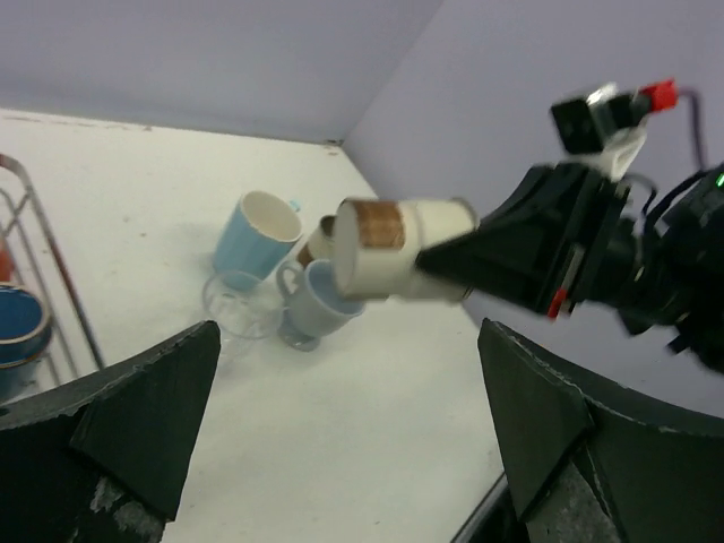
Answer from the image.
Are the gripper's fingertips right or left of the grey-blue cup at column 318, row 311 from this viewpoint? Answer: right
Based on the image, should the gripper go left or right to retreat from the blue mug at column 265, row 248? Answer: right
